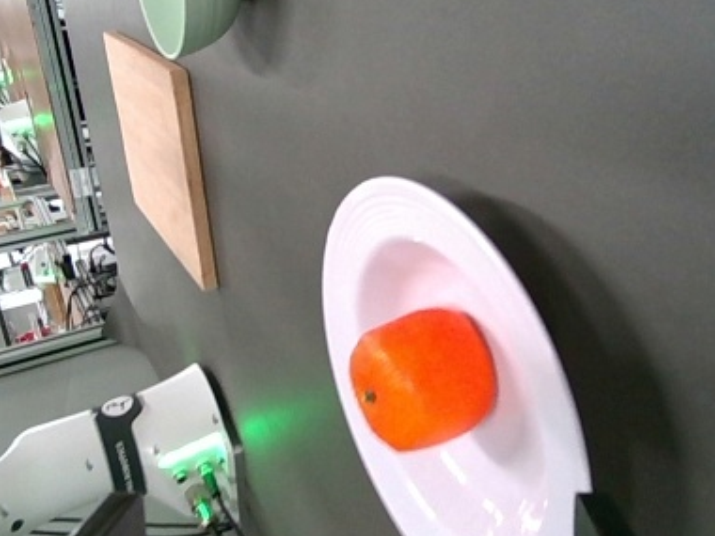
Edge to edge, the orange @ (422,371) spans 2.6 in.
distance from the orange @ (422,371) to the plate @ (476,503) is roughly 3.5 in
